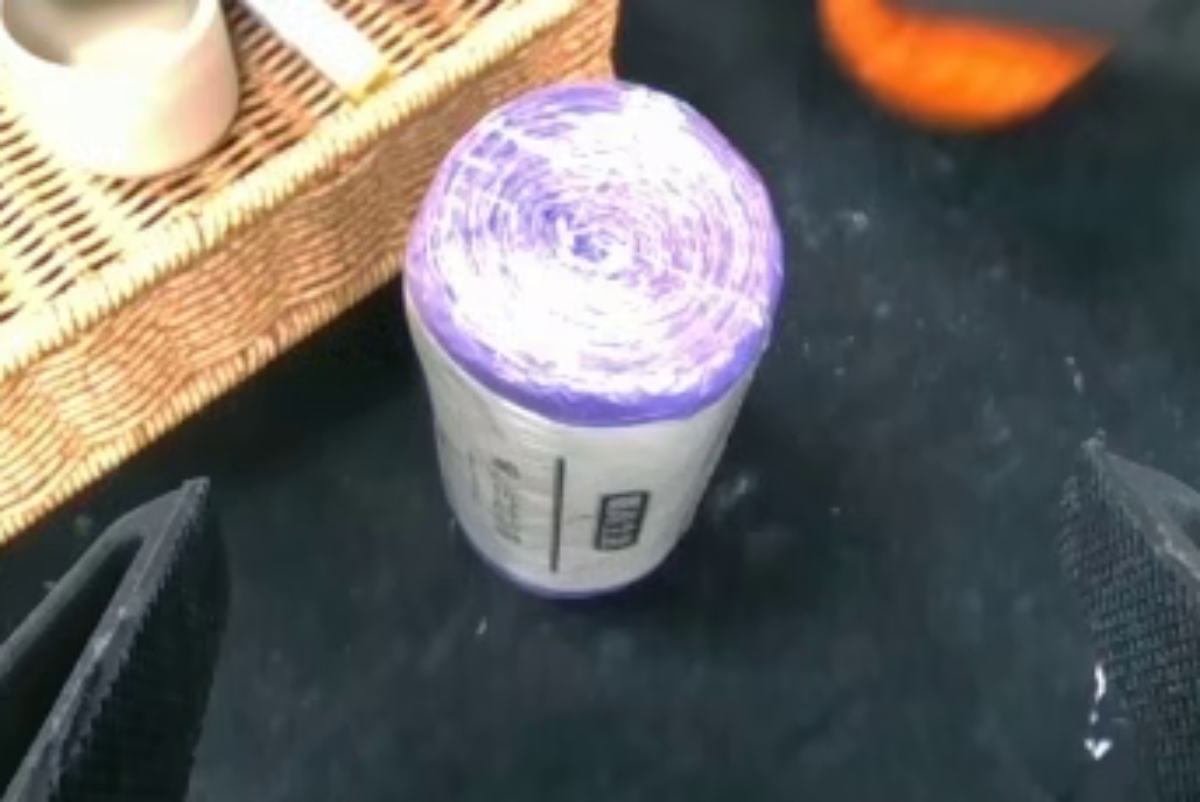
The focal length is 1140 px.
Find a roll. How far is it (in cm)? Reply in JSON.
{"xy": [593, 267], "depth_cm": 18.4}
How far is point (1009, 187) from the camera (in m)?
0.332
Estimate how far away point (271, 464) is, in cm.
29.4
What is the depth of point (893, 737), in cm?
28.1
